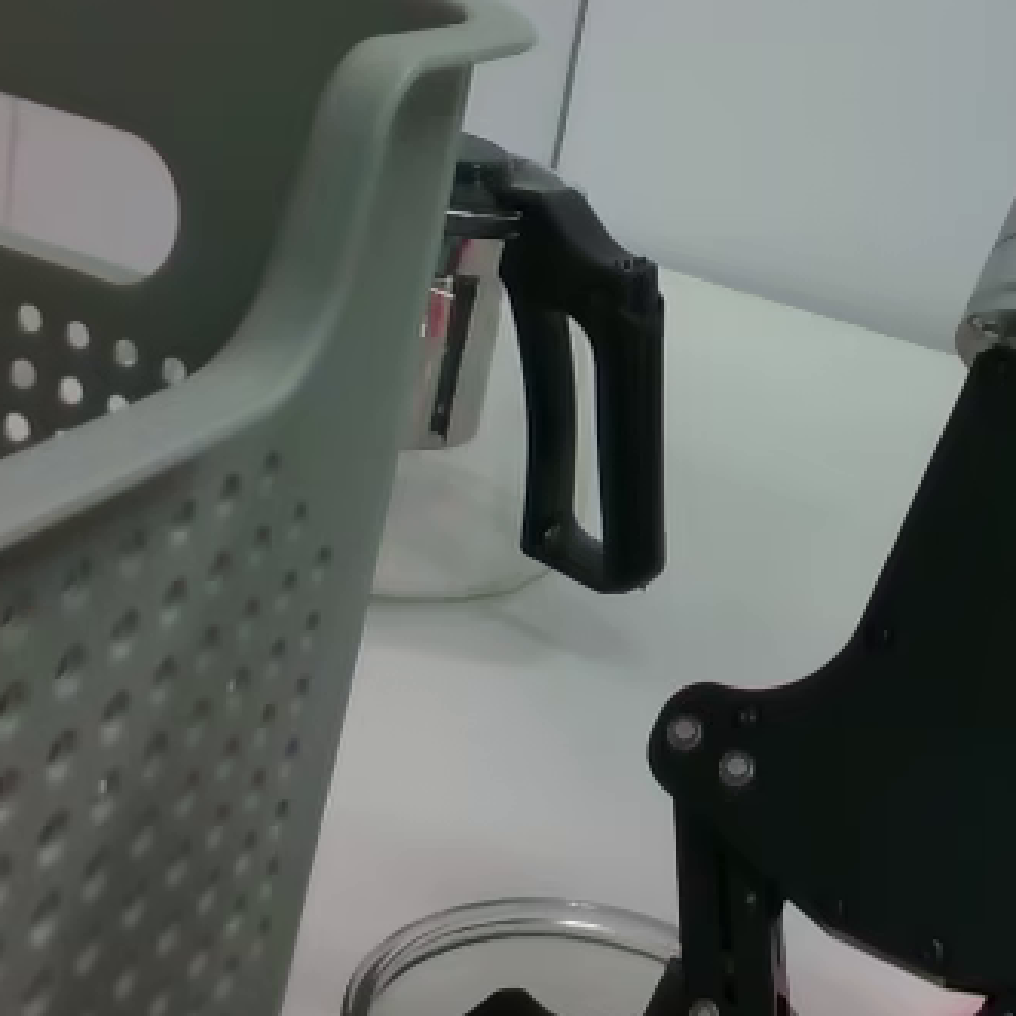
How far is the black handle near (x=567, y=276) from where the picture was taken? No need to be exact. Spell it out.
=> forty-eight centimetres
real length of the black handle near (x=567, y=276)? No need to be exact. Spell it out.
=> eleven centimetres
